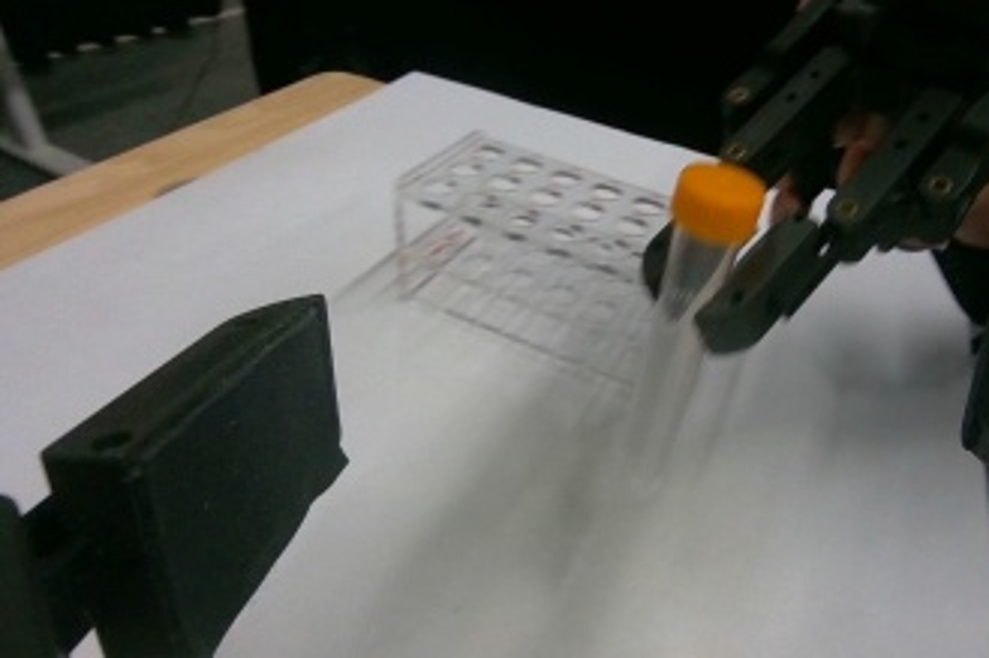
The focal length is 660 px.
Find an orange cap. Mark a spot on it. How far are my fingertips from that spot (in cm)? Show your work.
Where the fingertips would meet: at (644, 341), depth ≈ 11.4 cm
Orange cap: at (719, 193), depth ≈ 14.9 cm
Forward = object depth − fingertip depth = 14.9 − 11.4 = 3.5 cm
Right of the fingertips ≈ 2.0 cm
Down from the fingertips ≈ -3.1 cm
Distance = √(forward² + right² + down²) = √(3.5² + 2.0² + (-3.1)²) = 5.1 cm
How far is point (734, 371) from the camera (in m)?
0.354
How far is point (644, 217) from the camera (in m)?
0.334
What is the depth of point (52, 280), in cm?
33.9
